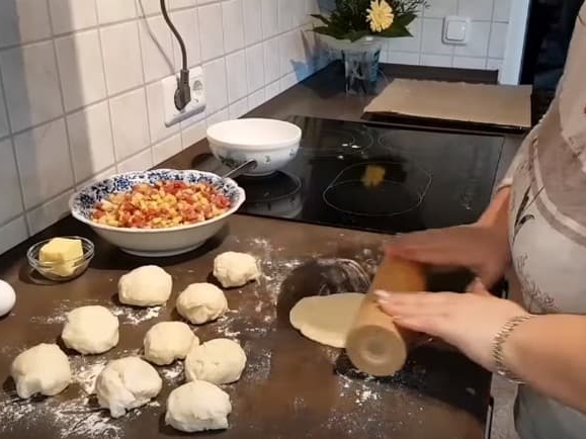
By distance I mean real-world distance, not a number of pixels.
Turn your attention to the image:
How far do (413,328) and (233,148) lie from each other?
2.06ft

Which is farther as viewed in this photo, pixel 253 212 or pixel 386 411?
pixel 253 212

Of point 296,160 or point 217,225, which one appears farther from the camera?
point 296,160

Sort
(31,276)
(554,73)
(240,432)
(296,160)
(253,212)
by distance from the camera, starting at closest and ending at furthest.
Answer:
(240,432), (31,276), (253,212), (296,160), (554,73)

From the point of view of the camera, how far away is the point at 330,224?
3.66 ft

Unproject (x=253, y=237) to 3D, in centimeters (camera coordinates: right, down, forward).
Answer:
(-6, 3, 108)

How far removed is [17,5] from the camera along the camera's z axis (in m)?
0.96

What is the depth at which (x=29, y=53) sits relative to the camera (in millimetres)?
993

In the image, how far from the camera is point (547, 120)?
876 millimetres

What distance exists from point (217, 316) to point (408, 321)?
25cm

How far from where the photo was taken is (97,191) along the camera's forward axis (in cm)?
106

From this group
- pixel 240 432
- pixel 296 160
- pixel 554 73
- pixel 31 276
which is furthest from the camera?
pixel 554 73

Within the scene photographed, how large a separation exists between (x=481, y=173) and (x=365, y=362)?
71 cm

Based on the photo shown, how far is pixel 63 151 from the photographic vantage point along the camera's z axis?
109 centimetres

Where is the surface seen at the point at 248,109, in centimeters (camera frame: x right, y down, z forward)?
(-11, -26, 169)

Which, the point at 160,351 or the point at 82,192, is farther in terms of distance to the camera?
the point at 82,192

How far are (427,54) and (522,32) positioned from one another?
0.30 metres

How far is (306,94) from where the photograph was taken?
190cm

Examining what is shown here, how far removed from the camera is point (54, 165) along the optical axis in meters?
1.07

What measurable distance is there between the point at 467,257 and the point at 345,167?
1.61 ft

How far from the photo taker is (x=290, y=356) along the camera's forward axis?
796 mm

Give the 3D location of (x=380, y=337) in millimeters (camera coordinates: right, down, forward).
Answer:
(89, 121, 723)

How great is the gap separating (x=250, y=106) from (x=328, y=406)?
109 cm
